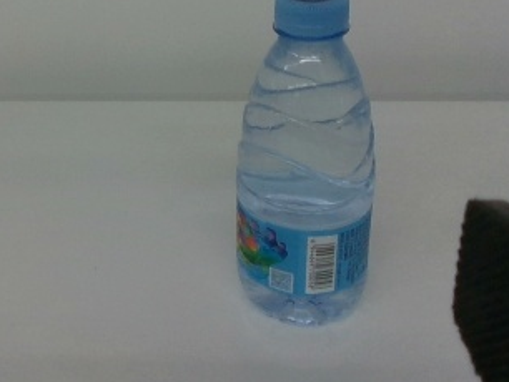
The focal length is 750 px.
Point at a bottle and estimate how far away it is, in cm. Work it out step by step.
Position in the image: (306, 150)
Opposite edges: (238, 155), (373, 155)
Apparent span = 373 - 238 = 135 px
Physical span ~ 6.1 cm
Depth = focal length * physical span / apparent span = 750 * 6.1 / 135 = 33.9 cm
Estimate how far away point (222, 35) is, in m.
0.648
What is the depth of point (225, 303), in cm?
40.1
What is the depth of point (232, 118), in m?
0.582
